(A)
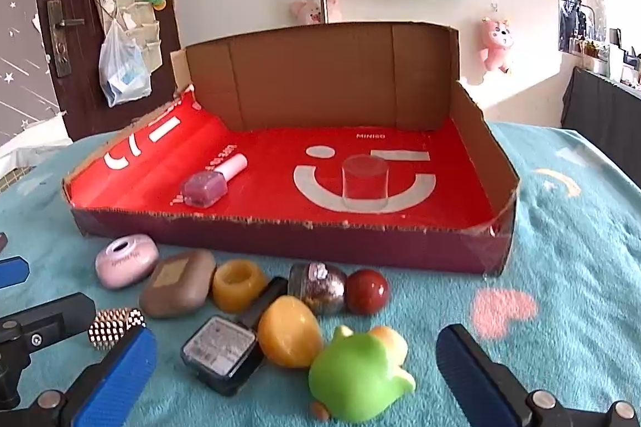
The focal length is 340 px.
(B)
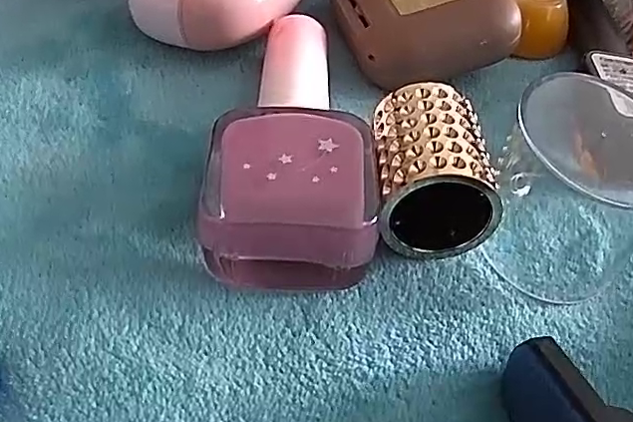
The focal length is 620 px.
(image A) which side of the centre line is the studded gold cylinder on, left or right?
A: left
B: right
A: left
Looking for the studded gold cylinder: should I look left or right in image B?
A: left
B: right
B: right
